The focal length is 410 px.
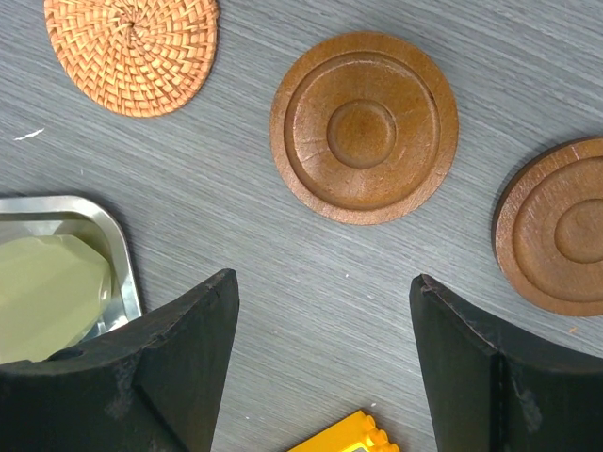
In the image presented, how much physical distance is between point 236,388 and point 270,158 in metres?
0.18

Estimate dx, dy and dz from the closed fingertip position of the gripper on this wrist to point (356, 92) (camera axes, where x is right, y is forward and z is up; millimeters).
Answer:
(24, 82, 96)

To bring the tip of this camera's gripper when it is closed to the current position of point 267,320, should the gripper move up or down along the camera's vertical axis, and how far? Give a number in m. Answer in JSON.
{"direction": "down", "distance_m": 0.049}

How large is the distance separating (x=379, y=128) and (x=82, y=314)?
0.21 m

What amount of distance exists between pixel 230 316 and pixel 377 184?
5.46 inches

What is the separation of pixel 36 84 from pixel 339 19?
0.20 metres

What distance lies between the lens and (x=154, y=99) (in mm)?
259

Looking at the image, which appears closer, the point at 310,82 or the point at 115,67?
the point at 310,82

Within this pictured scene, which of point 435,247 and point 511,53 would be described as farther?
point 435,247

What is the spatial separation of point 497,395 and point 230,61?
23.3cm

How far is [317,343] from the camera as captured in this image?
29.6cm

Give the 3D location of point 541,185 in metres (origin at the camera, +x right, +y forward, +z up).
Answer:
(0.138, 0.224, 0.023)

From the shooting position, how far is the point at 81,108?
0.906 feet

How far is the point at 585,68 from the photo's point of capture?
209 millimetres

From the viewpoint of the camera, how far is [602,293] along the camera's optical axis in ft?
0.77

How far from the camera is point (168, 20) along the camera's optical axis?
0.24m

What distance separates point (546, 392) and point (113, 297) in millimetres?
311

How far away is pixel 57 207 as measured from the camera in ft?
0.96

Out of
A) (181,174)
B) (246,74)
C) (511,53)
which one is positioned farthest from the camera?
(181,174)

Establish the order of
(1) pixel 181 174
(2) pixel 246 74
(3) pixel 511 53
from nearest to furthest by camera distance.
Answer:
(3) pixel 511 53 → (2) pixel 246 74 → (1) pixel 181 174

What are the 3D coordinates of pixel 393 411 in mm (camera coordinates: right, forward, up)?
(70, 302, -141)

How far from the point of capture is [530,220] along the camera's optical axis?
0.23 metres

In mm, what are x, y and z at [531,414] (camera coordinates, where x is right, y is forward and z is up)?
(35, 58, -28)

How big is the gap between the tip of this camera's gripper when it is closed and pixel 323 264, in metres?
0.13

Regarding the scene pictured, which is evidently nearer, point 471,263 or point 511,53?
point 511,53

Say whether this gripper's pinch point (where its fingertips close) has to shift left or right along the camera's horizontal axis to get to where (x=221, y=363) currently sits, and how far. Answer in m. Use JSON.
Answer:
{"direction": "left", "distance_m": 0.033}

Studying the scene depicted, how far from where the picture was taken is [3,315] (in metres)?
0.21
